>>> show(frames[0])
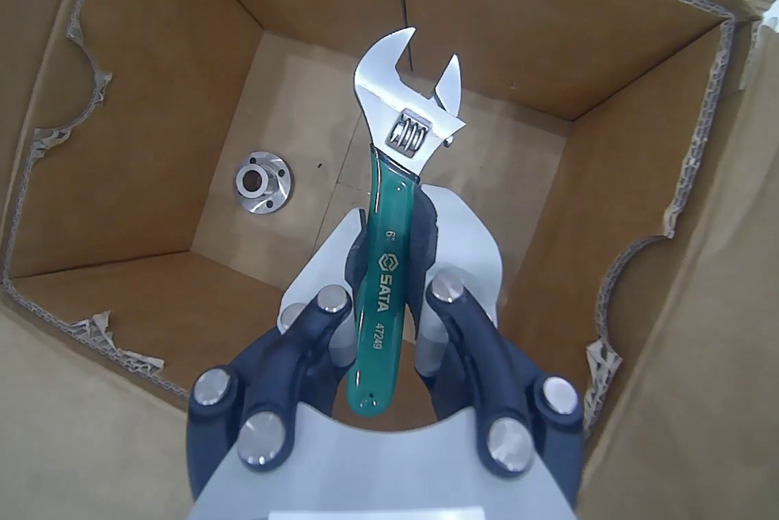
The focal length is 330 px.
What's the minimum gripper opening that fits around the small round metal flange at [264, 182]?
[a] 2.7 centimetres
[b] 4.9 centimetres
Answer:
b
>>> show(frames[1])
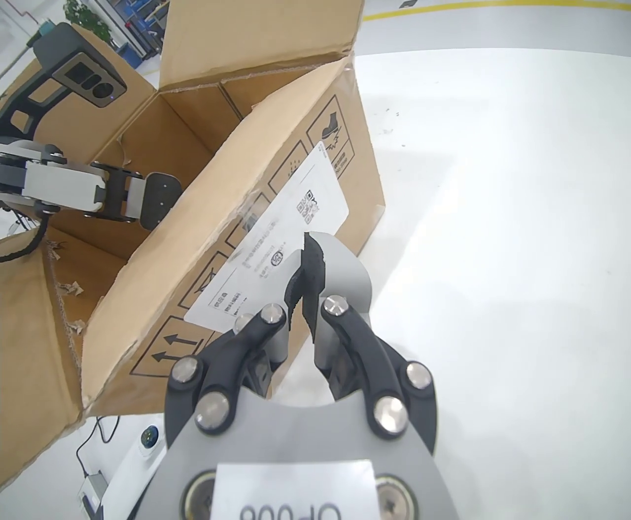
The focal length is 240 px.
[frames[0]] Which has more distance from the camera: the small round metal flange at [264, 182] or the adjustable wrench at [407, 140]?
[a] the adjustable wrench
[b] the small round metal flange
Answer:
b
